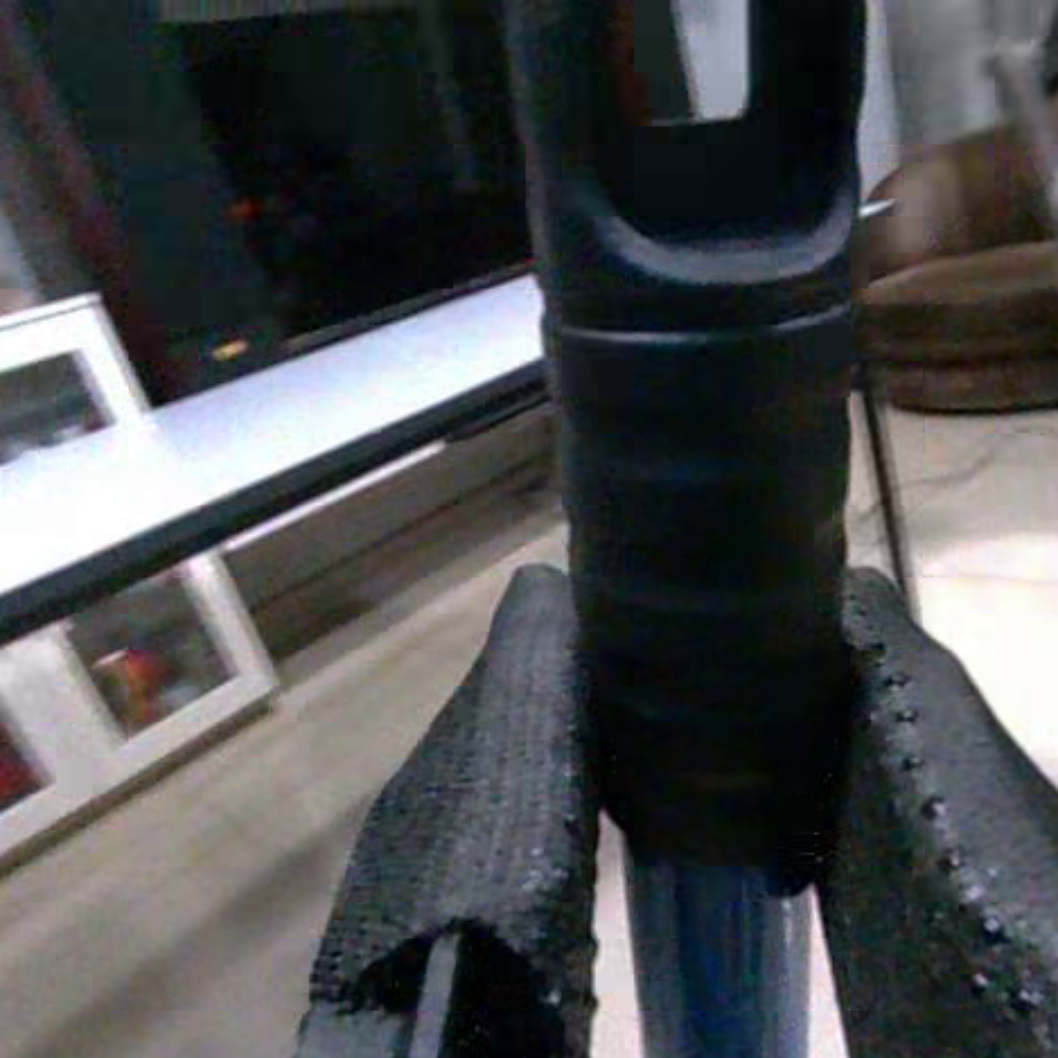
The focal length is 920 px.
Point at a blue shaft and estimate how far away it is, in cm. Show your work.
Location: (720, 946)
Edges: (635, 967), (808, 967)
Apparent size = 808 − 635 = 173 px
Actual size ≈ 1.8 cm
Distance = focal length × actual size / apparent size = 920 × 1.8 / 173 = 9.6 cm
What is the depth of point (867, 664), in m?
0.076
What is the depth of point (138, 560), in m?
0.567
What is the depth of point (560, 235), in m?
0.064
